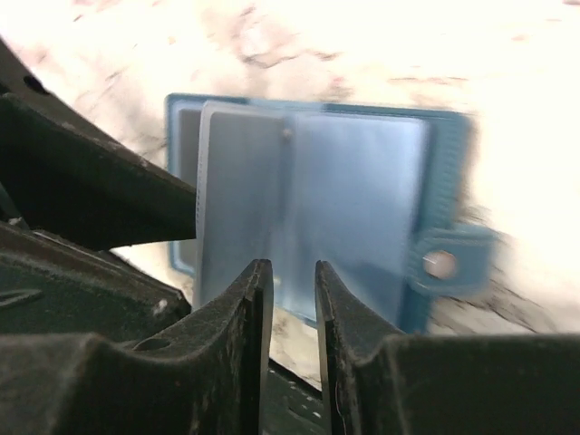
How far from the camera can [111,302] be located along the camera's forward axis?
99 mm

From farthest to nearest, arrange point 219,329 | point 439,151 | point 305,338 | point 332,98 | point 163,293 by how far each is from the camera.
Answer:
point 305,338, point 332,98, point 439,151, point 163,293, point 219,329

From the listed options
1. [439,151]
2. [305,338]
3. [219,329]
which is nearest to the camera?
[219,329]

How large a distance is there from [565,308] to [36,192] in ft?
0.64

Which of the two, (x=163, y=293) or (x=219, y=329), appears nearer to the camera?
(x=219, y=329)

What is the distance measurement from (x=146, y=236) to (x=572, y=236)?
15.4 centimetres

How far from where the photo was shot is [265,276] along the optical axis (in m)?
0.13

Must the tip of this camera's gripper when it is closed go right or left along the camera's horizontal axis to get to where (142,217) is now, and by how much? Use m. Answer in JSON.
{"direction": "left", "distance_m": 0.056}

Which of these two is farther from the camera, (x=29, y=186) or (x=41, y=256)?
(x=29, y=186)

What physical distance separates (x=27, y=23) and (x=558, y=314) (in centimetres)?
36.8

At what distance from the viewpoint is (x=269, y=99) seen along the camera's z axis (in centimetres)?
18.7

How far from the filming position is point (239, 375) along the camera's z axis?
0.273 feet

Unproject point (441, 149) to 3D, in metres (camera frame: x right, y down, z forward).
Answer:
(0.057, -0.025, 0.144)

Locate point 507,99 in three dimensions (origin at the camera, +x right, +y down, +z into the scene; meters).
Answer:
(0.076, -0.041, 0.133)

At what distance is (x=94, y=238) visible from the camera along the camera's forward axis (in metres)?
0.15

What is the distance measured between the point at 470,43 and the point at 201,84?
132 millimetres

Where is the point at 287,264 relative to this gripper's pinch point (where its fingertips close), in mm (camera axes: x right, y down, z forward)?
(-2, 2, 36)

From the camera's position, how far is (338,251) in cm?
17.0

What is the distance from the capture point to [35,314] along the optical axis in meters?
0.10

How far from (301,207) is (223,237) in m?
0.04

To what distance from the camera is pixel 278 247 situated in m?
0.18

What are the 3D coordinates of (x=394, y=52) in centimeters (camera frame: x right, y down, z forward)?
(4.1, -6.4, 15.1)

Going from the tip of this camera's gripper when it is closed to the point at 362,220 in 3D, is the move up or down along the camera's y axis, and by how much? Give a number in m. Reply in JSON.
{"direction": "up", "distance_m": 0.018}

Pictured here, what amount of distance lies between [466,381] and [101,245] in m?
0.15

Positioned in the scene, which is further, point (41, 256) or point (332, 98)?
point (332, 98)

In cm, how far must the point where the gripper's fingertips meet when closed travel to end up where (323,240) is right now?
2.9

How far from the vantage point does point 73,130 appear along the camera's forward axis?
135mm
